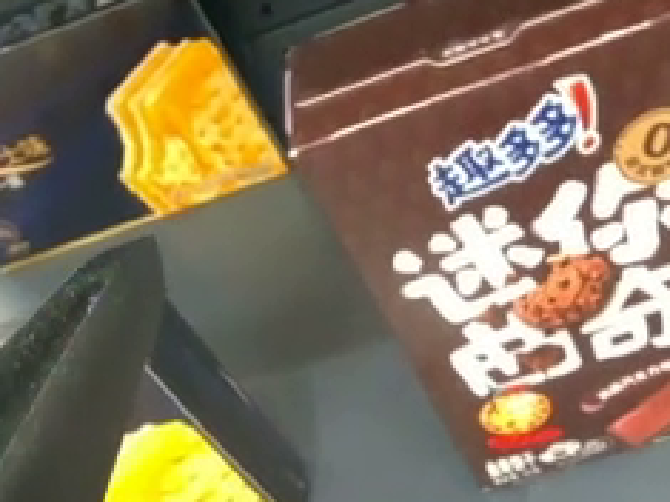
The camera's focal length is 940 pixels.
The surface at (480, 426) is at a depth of 0.275 metres.
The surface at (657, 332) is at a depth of 0.249 metres.
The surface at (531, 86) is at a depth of 0.194 metres.
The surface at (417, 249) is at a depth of 0.222 metres.
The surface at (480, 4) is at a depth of 0.216 metres.
